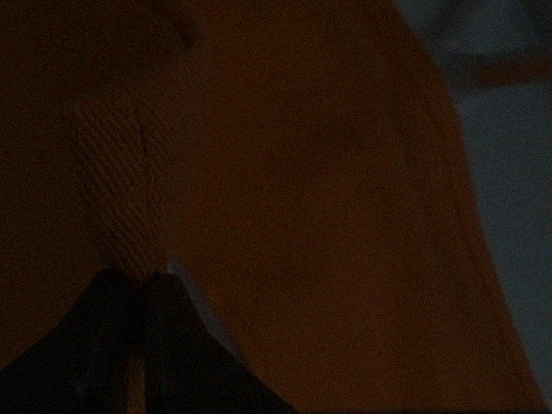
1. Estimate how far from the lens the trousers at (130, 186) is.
around 140 millimetres
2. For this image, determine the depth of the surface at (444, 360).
around 525 millimetres
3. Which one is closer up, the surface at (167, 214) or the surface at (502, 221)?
the surface at (167, 214)
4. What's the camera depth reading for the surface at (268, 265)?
around 430 millimetres
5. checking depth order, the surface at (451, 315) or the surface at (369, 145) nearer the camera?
the surface at (369, 145)
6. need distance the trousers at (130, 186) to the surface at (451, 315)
around 433 millimetres
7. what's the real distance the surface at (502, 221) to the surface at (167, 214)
around 493 millimetres
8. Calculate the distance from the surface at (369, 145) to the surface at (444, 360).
around 166 millimetres
